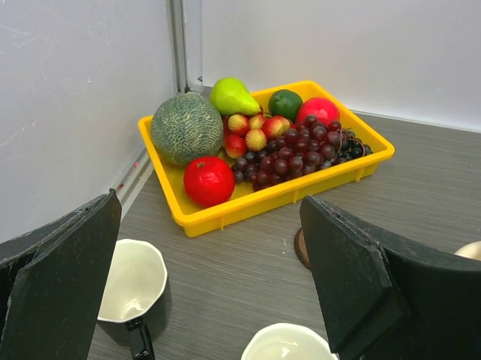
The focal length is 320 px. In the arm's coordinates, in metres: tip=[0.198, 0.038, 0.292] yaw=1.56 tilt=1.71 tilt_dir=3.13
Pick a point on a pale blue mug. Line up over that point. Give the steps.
Pale blue mug: pixel (288, 345)
Where the gripper would land: below the image
Offset right in the image ≈ 0.064 m
Offset up in the image ≈ -0.003 m
Image right, in the arm's axes = (cos(yaw), sin(yaw)) = (cos(1.56), sin(1.56)) = (0.011, 1.000)
Image up, in the arm's axes = (-sin(yaw), cos(yaw)) = (-1.000, 0.011)
Move = offset right · image right + offset up · image up = 0.064 · (0.011, 1.000) + (-0.003) · (-1.000, 0.011) = (0.004, 0.064) m
New position = tip + move = (0.198, 0.038) + (0.004, 0.064) = (0.202, 0.102) m
Length of the move = √(0.004² + 0.064²) = 0.064 m
Lined up to begin with (within 0.02 m)? 0.064 ≥ 0.02, so no
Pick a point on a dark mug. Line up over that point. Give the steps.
Dark mug: pixel (133, 286)
Where the gripper would land: below the image
Offset right in the image ≈ -0.091 m
Offset up in the image ≈ 0.076 m
Image right, in the arm's axes = (cos(yaw), sin(yaw)) = (cos(1.56), sin(1.56)) = (0.011, 1.000)
Image up, in the arm's axes = (-sin(yaw), cos(yaw)) = (-1.000, 0.011)
Move = offset right · image right + offset up · image up = -0.091 · (0.011, 1.000) + 0.076 · (-1.000, 0.011) = (-0.077, -0.090) m
New position = tip + move = (0.198, 0.038) + (-0.077, -0.090) = (0.121, -0.052) m
Length of the move = √((-0.077)² + (-0.090)²) = 0.118 m
Lined up to begin with (within 0.02 m)? 0.118 ≥ 0.02, so no
